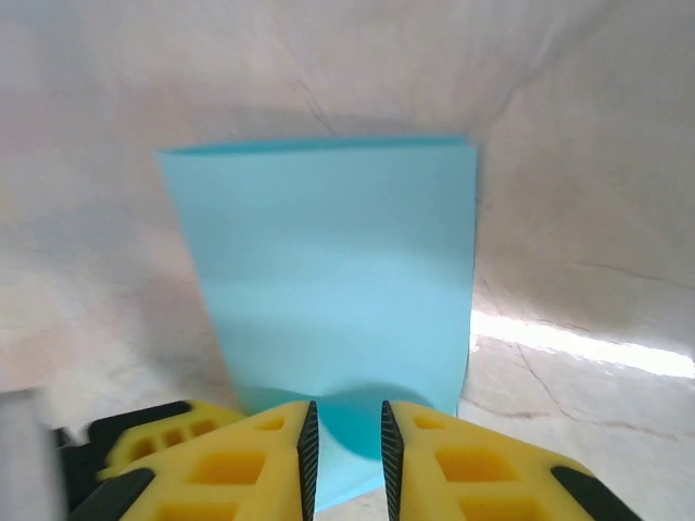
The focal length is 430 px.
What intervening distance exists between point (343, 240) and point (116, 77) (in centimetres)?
11.0

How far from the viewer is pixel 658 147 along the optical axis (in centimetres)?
8.3

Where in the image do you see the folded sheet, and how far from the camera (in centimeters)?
(338, 271), 13.6 centimeters

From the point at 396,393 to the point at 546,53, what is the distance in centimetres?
10.5

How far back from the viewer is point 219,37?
12.8 cm

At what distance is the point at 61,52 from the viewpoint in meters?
0.17

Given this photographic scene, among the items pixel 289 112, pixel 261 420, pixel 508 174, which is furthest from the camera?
pixel 289 112

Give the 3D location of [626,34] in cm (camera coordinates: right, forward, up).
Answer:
(5.3, 7.9, 4.3)

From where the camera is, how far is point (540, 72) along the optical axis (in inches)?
3.49

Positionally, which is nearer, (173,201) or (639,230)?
(639,230)

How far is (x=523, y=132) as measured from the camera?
3.72 inches

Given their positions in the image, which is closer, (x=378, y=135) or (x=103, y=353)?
(x=378, y=135)

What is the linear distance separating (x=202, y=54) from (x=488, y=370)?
130mm

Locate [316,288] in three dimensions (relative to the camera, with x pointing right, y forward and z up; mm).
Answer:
(-9, 143, -9)

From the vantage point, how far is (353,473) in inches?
6.39

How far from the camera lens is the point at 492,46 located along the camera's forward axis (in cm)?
9.1

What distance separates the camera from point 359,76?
11.0cm

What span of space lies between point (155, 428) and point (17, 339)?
249 millimetres
